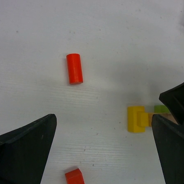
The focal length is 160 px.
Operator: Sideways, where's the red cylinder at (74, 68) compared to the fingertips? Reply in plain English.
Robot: Approximately 5.3 centimeters left.
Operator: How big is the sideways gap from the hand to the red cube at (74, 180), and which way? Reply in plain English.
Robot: It's 5.0 centimeters left.
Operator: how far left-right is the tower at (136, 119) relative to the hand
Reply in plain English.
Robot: Estimate: 5.7 centimeters right.
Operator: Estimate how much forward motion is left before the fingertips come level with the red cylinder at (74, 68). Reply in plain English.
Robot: Something like 13.9 centimeters.
